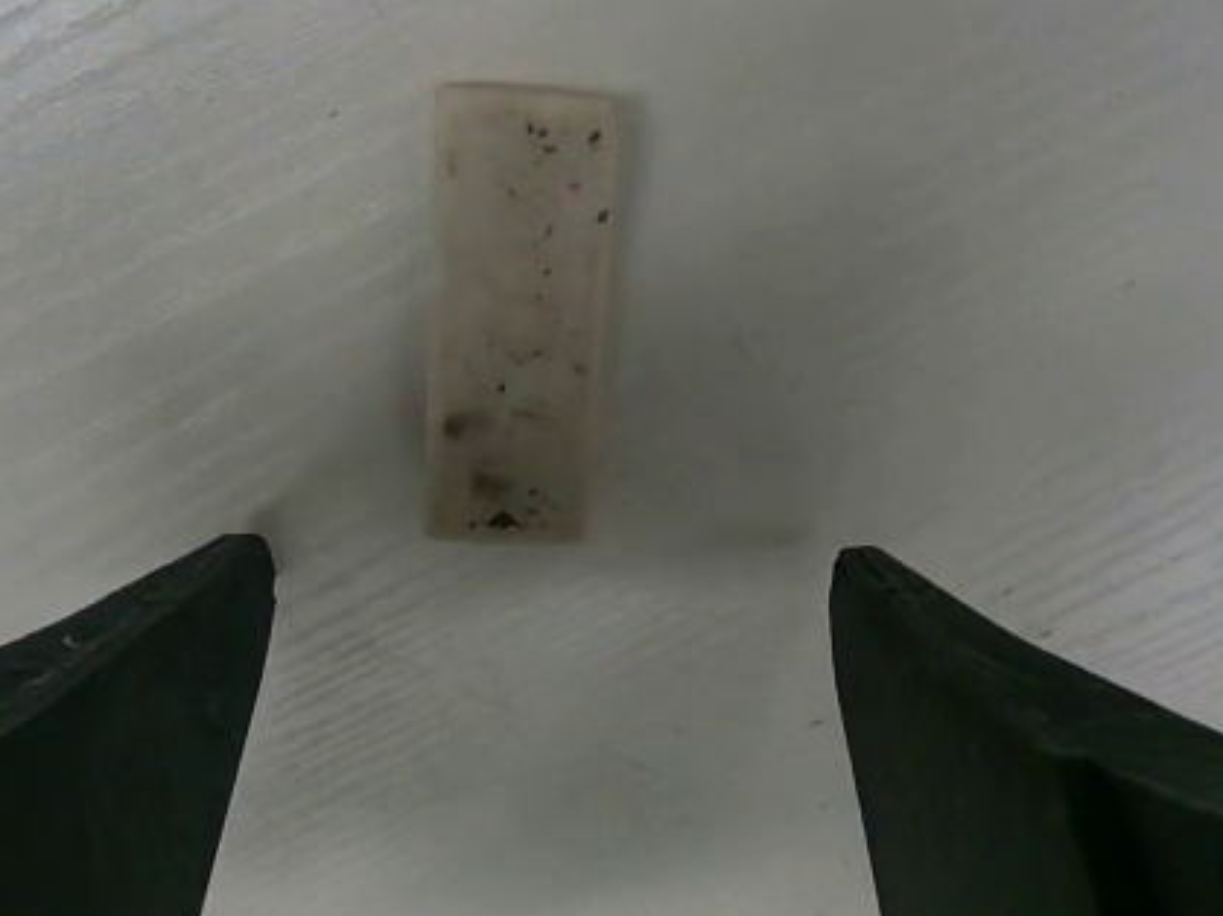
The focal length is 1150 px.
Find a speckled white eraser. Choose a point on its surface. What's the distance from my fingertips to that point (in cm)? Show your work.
Where the fingertips would meet: pixel (544, 564), depth ~ 14.9 cm
Speckled white eraser: pixel (523, 153), depth ~ 12.4 cm
Ahead = object depth - fingertip depth = 12.4 - 14.9 = -2.5 cm
Right of the fingertips ~ -0.1 cm
Down from the fingertips ~ -4.7 cm
Straight-line distance = sqrt(ahead**2 + right**2 + down**2) = sqrt((-2.5)**2 + (-0.1)**2 + (-4.7)**2) = 5.3 cm
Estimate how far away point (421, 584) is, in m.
0.153
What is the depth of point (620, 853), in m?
0.173
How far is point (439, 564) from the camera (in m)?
0.153
